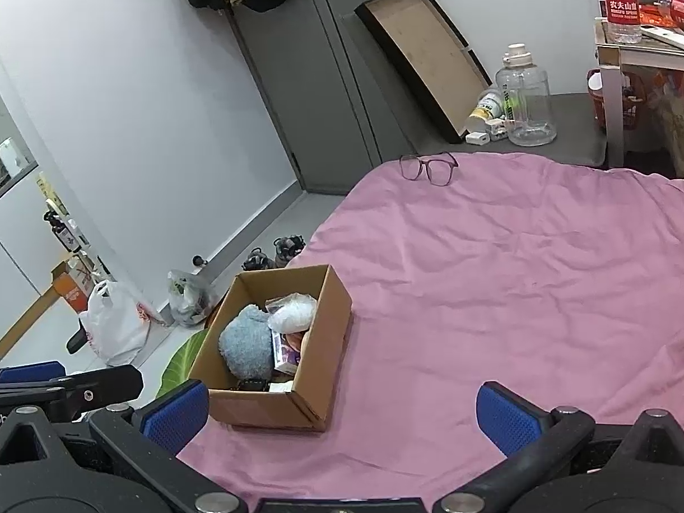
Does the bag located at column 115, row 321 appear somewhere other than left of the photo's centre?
no
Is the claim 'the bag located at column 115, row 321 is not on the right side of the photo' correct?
yes
